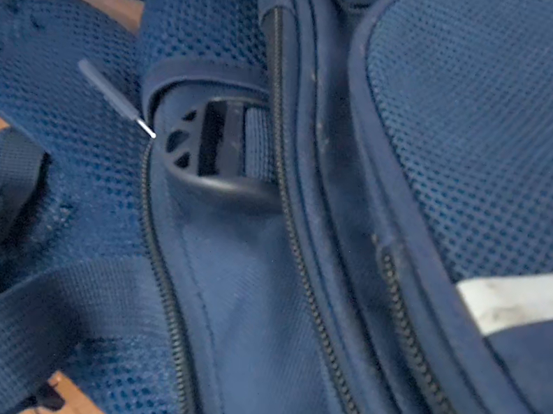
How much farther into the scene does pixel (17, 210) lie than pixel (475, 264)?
Approximately 3.9 inches
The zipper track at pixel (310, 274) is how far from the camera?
Approximately 3.8 inches
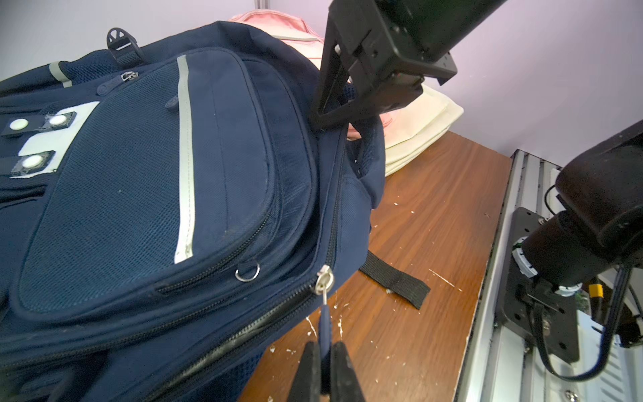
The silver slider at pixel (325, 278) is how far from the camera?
Approximately 4.0 inches
